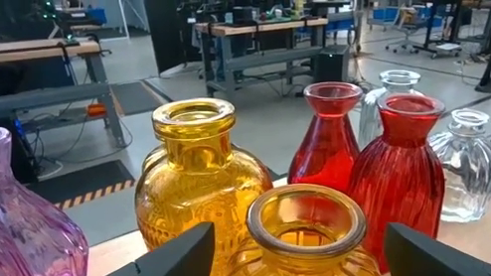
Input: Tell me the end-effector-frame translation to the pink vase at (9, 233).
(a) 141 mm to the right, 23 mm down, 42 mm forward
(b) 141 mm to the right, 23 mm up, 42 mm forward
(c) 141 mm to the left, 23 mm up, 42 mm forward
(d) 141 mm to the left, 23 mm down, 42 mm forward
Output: d
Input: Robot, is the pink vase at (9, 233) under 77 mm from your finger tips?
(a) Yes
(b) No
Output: b
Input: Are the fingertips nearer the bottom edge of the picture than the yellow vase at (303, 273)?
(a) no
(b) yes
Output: a
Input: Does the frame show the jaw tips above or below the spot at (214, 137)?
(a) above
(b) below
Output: b
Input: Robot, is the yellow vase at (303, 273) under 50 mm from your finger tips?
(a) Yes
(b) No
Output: a
